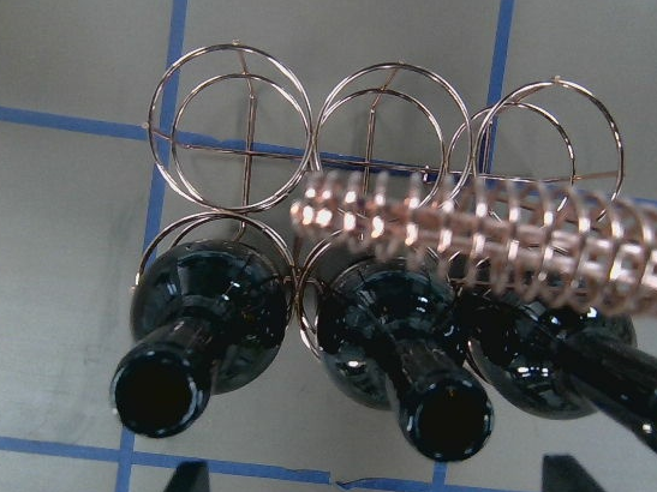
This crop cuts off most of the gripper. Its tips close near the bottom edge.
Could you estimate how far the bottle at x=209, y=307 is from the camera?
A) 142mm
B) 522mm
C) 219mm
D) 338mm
C)
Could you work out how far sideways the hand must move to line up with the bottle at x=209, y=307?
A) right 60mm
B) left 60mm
B)
